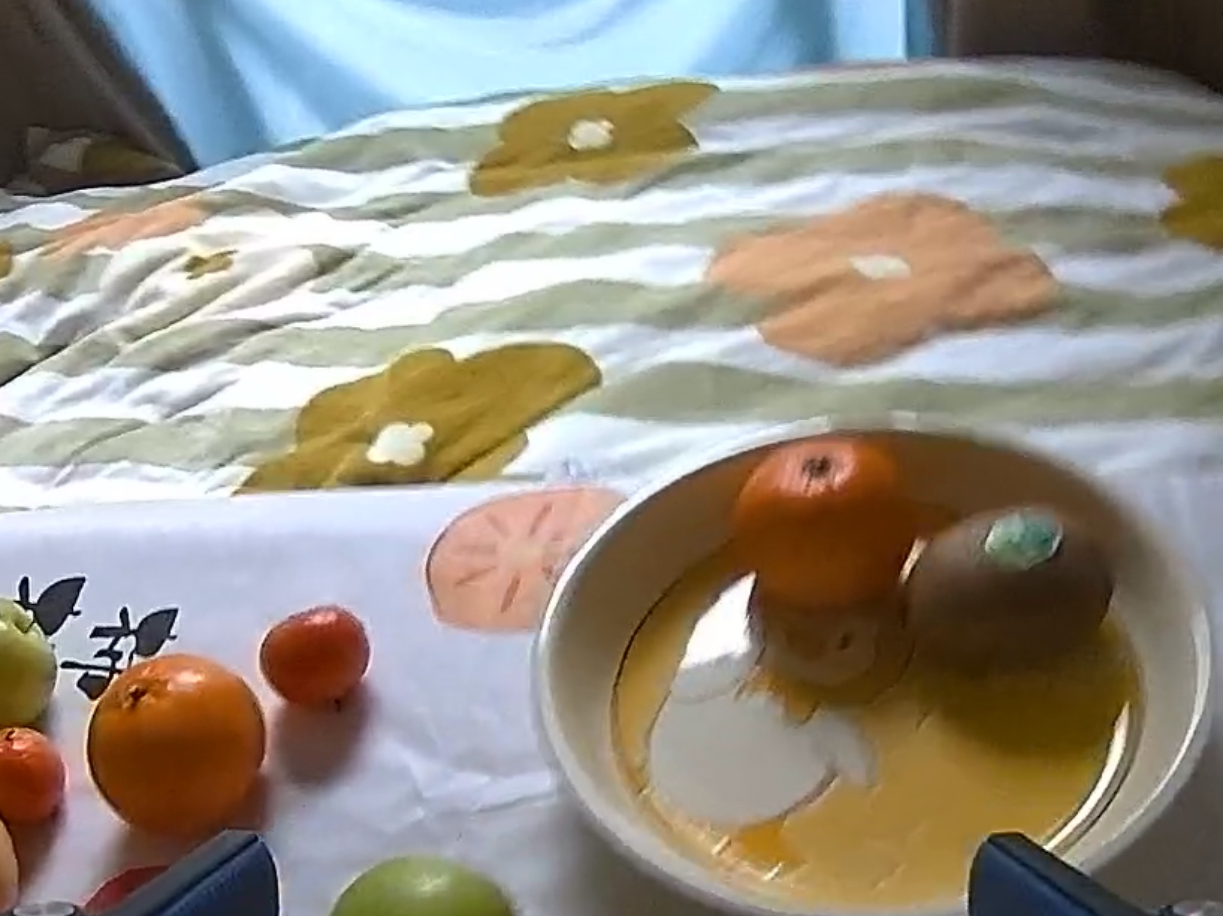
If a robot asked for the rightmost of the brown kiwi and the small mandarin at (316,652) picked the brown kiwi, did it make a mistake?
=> no
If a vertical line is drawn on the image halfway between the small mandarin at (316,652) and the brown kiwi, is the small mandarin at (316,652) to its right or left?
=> left
